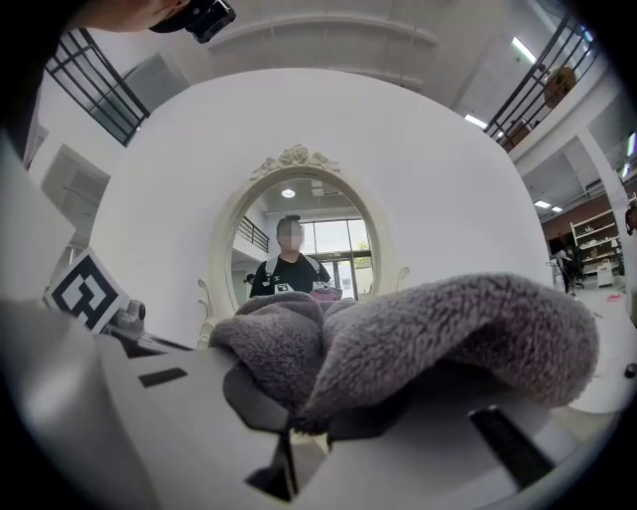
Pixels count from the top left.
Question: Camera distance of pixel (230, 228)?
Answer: 44.5 centimeters.

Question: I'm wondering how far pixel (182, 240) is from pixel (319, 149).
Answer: 57.4 centimeters.

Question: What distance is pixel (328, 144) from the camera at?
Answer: 48.6 centimeters.

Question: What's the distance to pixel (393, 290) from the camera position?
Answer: 36.3 centimeters.

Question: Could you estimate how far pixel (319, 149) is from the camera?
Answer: 47.8 centimeters.

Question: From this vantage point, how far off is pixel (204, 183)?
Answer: 45.6 centimeters.

